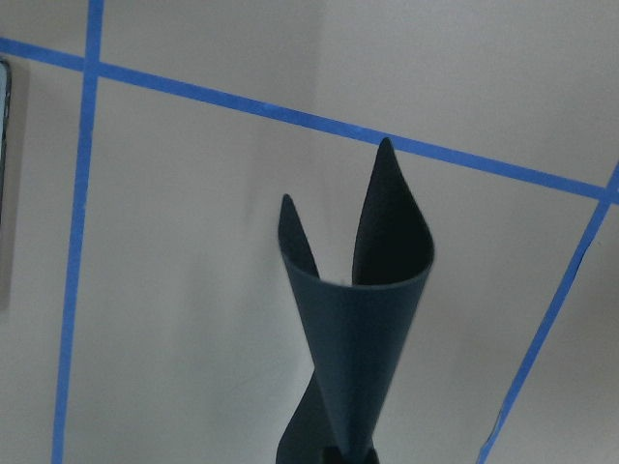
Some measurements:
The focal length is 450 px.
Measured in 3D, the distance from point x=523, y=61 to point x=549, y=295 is 7.4 inches.
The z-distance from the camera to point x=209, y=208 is 13.5 inches.
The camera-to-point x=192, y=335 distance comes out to 15.0 inches.
